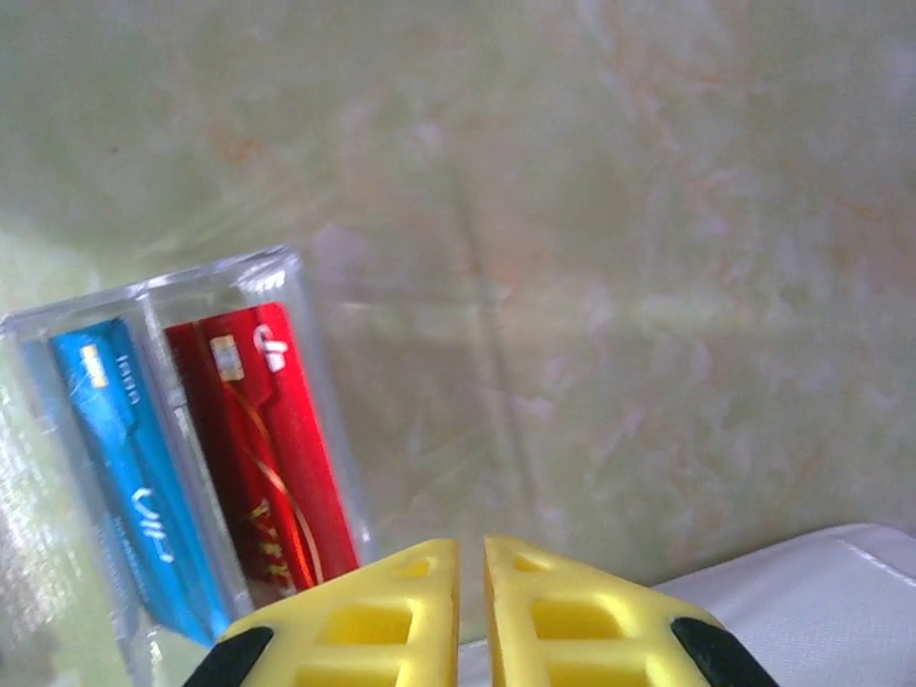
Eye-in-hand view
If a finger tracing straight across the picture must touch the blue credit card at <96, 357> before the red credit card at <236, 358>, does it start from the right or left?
left
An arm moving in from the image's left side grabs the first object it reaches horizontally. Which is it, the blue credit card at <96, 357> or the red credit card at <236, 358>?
the blue credit card
